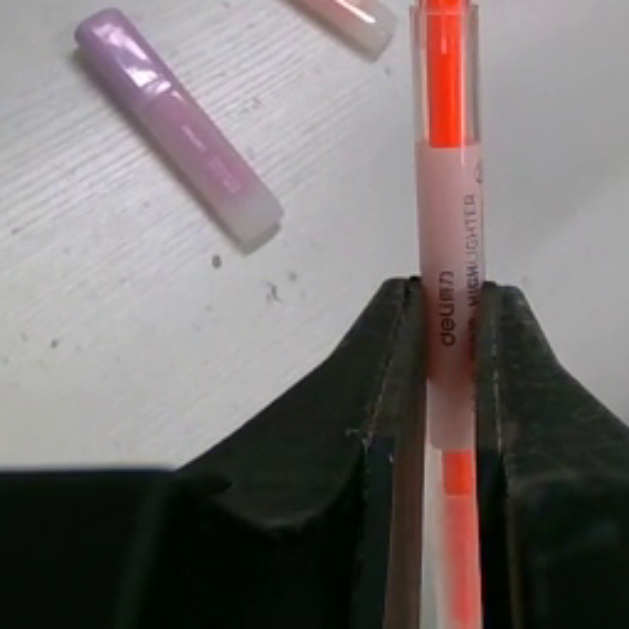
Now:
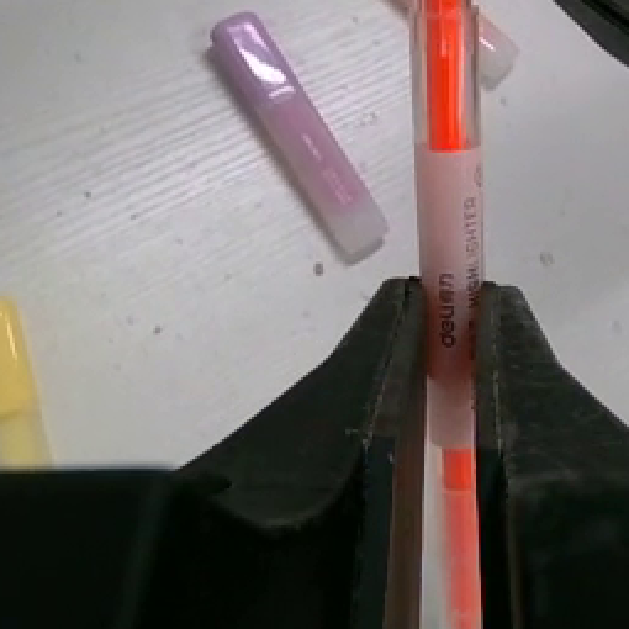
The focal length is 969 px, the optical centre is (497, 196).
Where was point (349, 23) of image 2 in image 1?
[219, 9]
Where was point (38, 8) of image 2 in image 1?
out of view
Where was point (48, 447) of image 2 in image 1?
out of view
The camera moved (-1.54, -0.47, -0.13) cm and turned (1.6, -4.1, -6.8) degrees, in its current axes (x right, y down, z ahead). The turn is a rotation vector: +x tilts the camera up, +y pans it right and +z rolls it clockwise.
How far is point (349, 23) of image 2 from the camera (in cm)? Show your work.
Same point in image 1: (219, 9)
Lens distortion: small
Corrected for the turn = (219, 9) rotated by (-1.6, 4.1, 6.8) degrees = (316, 13)
Shift in x = 316 - 349 = -33 px
Pixels from centre = 316 - 497 = -181 px
Depth = (focal length × move right - pixels from centre × move ahead) / shift = (969 × (-1.54) - (-181) × (-0.13)) / (-33) = (-1492.26 - 23.53) / (-33) = -1515.79 / (-33) = 45.9 cm
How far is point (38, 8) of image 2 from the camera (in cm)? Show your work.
Same point in image 1: out of view, so can't triangulate
Estimated depth ≈ 40.8 cm
